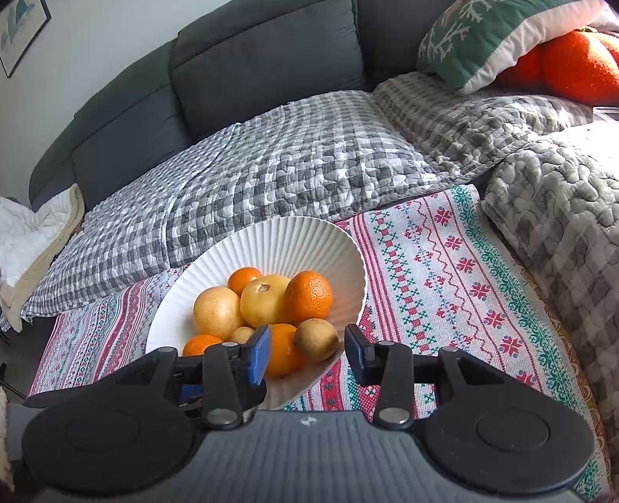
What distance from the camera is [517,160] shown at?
0.693 ft

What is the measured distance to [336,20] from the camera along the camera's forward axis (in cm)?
57.3

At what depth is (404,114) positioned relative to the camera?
460mm

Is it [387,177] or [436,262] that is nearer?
[436,262]

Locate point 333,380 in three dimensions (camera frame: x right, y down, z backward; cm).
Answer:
(1.7, 8.8, -18.5)

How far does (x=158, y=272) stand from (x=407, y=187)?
1.155 ft

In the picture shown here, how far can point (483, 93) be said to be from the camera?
12.03 inches

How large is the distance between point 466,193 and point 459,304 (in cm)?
10.6

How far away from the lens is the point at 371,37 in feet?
1.94

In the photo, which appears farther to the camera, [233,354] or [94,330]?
[94,330]

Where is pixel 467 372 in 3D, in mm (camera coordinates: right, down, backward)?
(49, 37, -75)

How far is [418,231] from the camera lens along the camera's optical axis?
256mm

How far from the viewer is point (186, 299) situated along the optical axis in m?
0.28

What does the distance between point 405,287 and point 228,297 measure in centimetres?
14.5

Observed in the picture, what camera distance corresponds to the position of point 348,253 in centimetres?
23.1

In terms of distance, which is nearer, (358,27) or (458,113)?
(458,113)

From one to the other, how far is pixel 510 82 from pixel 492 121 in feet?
0.45
